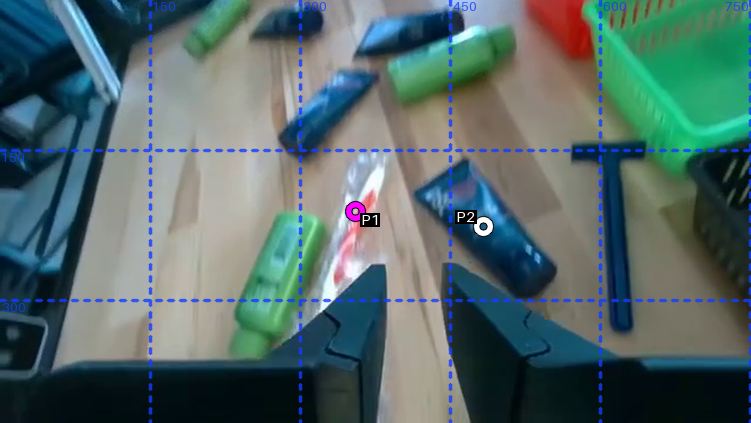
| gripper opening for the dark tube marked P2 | 34 mm |
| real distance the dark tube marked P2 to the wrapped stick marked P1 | 89 mm |
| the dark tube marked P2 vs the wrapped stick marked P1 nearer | the dark tube |
